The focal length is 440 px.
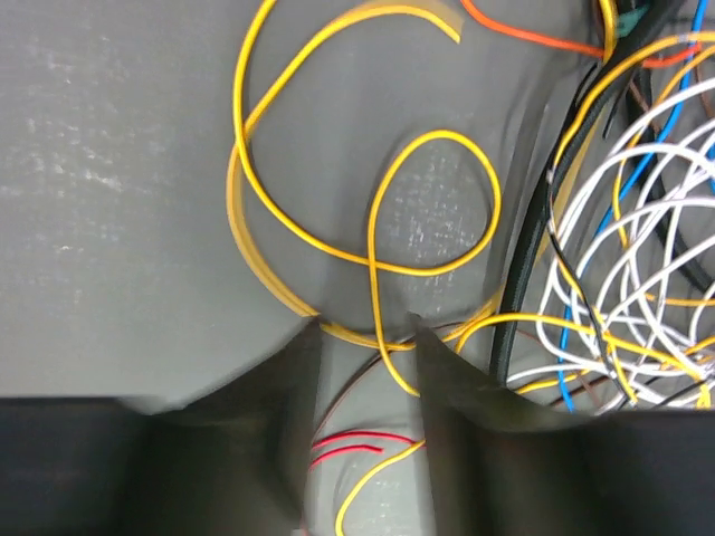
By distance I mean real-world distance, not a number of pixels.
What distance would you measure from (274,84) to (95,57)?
46mm

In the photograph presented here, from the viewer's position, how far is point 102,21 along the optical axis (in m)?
0.110

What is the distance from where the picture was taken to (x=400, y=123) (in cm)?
13.0

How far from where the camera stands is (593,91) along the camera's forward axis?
0.390 feet

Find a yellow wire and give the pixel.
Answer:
(377, 302)

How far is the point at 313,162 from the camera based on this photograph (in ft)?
0.429

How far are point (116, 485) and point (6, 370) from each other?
146 millimetres

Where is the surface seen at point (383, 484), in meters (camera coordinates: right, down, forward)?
(0.009, 0.090, 0.182)

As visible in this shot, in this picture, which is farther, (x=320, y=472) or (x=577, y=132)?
(x=320, y=472)

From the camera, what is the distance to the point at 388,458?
0.576 feet

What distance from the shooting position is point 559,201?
0.469 feet

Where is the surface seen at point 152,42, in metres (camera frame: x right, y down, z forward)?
(-0.056, -0.059, 0.114)

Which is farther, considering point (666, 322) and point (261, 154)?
point (666, 322)

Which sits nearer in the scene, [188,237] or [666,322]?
[188,237]

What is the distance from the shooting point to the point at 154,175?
0.411ft

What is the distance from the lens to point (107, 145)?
121mm

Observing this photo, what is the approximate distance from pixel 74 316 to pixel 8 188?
0.042 m

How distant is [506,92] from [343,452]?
14.3 cm
